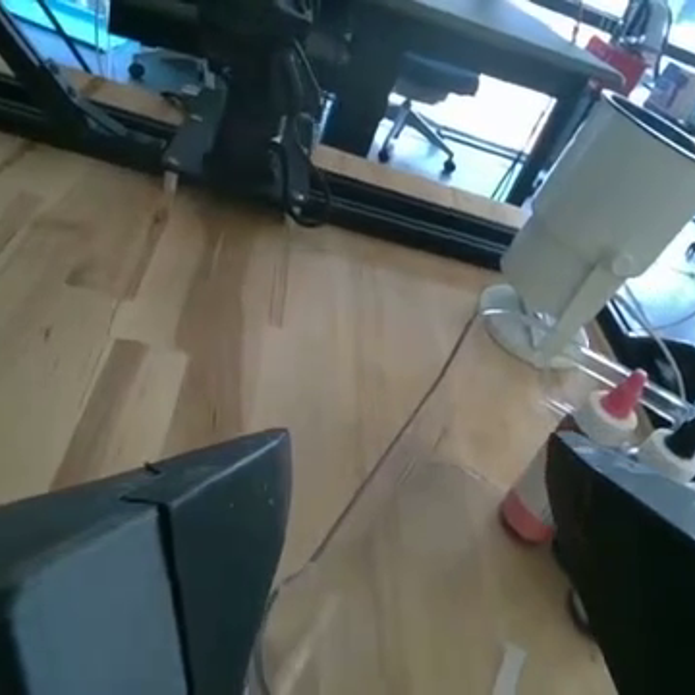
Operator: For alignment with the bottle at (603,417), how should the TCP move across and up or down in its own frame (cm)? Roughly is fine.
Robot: Right by 11 centimeters, then down by 9 centimeters
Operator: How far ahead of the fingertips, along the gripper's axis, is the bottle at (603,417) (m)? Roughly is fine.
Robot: Approximately 0.19 meters
